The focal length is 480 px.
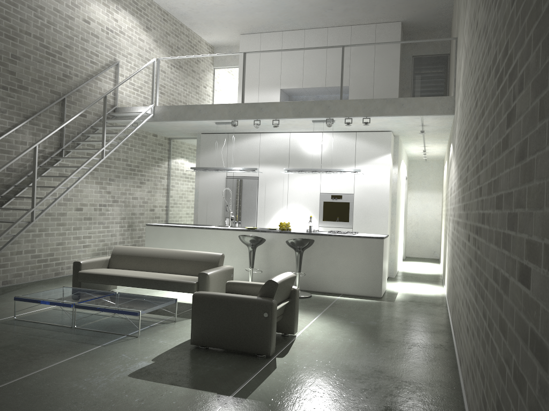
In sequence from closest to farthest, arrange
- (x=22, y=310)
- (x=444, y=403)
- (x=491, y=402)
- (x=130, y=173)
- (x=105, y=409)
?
(x=491, y=402), (x=105, y=409), (x=444, y=403), (x=22, y=310), (x=130, y=173)

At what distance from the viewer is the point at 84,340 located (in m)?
4.71

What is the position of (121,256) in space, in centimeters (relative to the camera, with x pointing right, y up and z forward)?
(-229, -76, 711)

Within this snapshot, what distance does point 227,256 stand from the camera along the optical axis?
8433 mm

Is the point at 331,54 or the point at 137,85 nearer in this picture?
the point at 137,85

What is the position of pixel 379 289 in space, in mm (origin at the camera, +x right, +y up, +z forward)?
(1683, -1341, 7596)

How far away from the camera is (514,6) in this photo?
201 cm

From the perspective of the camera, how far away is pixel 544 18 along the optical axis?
1430 mm

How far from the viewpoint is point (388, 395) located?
142 inches

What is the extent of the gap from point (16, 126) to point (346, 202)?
6042 mm

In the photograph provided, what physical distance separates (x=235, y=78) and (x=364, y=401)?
1162cm

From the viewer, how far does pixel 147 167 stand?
35.7 feet

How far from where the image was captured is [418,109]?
7.83 meters

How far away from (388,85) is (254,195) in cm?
438

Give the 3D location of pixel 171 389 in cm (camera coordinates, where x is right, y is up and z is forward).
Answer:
(-77, -138, 356)

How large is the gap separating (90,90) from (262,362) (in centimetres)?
684

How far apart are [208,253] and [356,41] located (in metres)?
7.55

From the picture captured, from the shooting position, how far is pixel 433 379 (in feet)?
13.1

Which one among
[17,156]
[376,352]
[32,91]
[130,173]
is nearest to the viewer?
[376,352]

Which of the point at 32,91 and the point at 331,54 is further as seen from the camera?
the point at 331,54

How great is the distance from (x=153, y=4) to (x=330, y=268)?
291 inches

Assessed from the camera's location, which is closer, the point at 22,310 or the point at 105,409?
the point at 105,409

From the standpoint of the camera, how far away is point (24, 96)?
7.56 m
